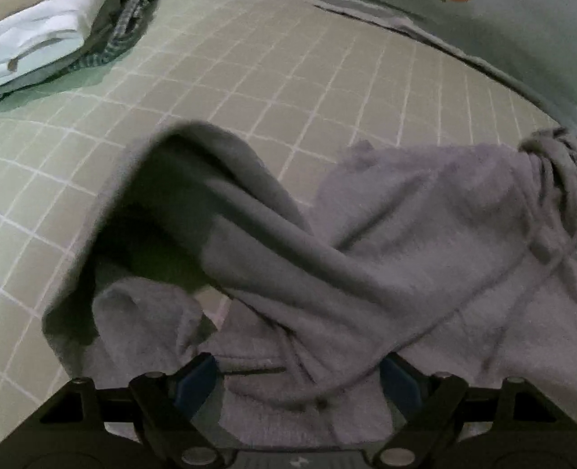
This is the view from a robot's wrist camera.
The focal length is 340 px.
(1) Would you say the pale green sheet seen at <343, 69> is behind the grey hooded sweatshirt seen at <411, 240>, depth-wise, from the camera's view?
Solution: yes
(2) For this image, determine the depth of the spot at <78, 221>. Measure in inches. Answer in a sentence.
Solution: Looking through the camera, the spot at <78, 221> is about 7.8 inches away.
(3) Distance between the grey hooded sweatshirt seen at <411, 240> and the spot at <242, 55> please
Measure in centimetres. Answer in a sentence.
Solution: Taking depth into account, the grey hooded sweatshirt seen at <411, 240> and the spot at <242, 55> are 26.0 centimetres apart.
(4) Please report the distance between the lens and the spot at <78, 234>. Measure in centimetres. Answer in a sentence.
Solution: From where the picture was taken, the spot at <78, 234> is about 19.3 centimetres away.
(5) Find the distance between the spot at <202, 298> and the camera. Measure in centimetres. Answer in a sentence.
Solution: Measured from the camera, the spot at <202, 298> is 18.0 centimetres away.
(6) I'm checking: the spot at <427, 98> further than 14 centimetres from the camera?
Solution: yes
